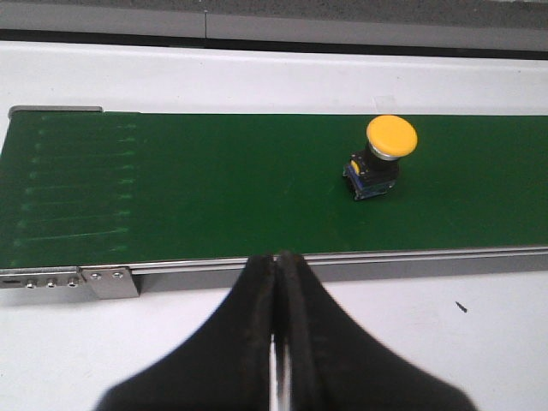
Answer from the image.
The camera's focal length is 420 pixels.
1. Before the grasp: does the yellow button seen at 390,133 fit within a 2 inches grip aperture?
Yes
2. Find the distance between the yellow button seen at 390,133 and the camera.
32.2 centimeters
